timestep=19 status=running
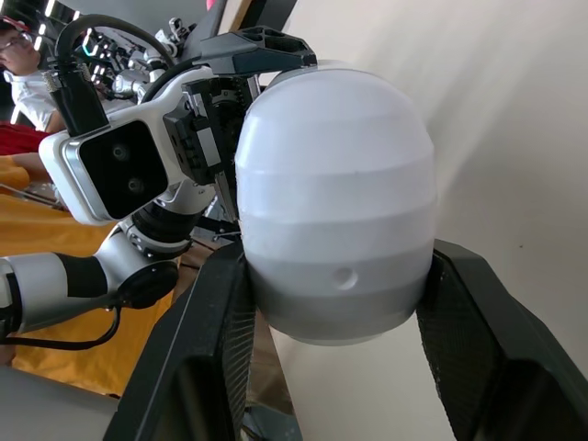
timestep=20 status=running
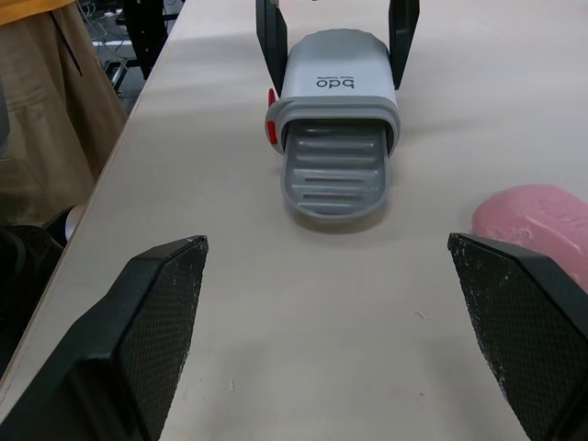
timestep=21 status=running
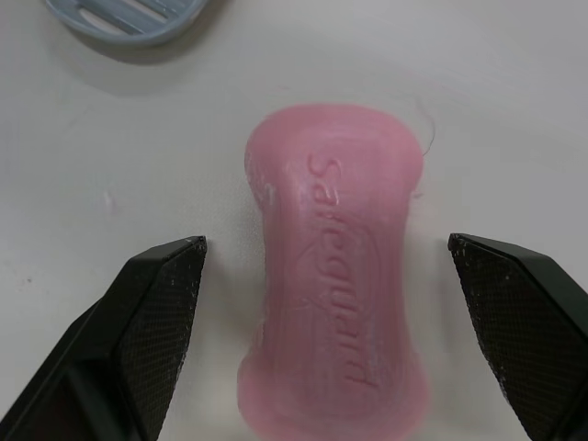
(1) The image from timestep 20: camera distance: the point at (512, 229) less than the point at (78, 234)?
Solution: yes
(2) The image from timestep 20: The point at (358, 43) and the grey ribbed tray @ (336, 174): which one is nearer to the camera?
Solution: the grey ribbed tray @ (336, 174)
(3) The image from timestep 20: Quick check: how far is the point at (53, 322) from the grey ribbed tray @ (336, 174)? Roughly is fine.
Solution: 14 cm
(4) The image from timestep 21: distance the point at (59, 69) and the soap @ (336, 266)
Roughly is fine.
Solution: 10 cm
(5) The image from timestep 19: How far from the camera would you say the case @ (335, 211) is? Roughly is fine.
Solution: 7 cm
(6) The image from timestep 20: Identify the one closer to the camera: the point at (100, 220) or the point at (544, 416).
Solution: the point at (544, 416)
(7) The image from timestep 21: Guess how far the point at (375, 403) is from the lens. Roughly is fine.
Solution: 8 cm
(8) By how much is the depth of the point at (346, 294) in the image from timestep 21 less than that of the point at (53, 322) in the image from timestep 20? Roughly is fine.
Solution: 7 cm
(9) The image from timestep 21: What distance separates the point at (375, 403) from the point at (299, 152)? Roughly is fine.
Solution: 6 cm
